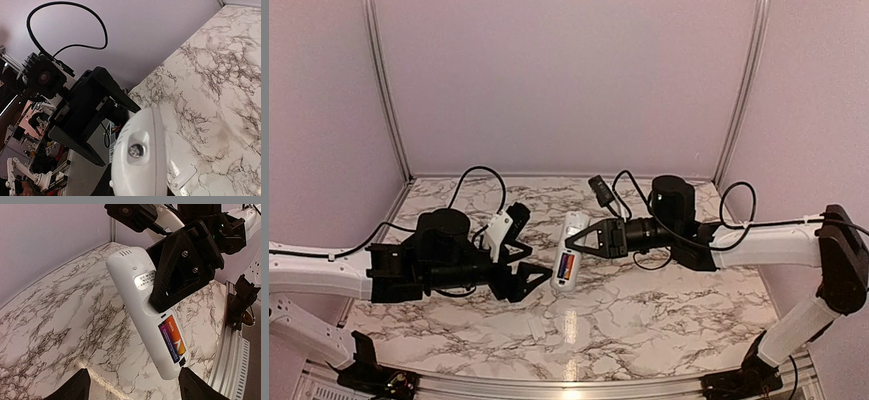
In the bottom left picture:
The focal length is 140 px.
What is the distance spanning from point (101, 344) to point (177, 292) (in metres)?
0.266

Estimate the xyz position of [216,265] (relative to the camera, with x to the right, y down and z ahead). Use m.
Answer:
(0.099, -0.047, 0.138)

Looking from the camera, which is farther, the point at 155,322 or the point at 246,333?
the point at 246,333

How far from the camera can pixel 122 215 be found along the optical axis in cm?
12.8

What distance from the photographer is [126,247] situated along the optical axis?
747 mm

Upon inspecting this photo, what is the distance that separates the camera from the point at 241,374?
270 millimetres

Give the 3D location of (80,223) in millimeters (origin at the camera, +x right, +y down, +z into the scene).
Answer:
(-267, -412, 583)

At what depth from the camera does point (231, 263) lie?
52.7 cm

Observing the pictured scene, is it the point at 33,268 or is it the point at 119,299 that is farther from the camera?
the point at 33,268

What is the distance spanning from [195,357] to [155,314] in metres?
0.277

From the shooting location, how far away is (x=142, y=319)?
0.115m

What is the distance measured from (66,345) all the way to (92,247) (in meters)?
0.606

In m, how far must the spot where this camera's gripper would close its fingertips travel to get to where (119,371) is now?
0.220

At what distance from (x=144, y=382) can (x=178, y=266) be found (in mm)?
252

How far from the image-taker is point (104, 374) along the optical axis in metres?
0.280

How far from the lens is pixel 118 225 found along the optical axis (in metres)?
0.759

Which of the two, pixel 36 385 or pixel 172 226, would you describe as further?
pixel 36 385

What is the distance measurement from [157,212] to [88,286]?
1.316 ft

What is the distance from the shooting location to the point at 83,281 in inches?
19.74

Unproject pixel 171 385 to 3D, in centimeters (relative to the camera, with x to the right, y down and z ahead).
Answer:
(8.7, 18.2, 26.7)

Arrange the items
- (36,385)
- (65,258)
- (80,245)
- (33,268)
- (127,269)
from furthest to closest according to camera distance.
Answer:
(80,245) → (65,258) → (33,268) → (36,385) → (127,269)

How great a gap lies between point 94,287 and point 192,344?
14.68 inches

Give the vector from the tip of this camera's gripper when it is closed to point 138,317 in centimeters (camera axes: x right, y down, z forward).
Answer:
(0.3, -4.3, 2.3)

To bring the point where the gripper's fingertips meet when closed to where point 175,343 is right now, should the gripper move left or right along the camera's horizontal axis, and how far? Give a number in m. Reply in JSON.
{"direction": "right", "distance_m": 0.040}

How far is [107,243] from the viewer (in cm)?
78.8

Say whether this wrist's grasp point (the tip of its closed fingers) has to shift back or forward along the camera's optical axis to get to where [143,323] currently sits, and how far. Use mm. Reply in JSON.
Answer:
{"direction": "forward", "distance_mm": 23}

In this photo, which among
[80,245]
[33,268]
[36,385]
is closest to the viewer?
[36,385]
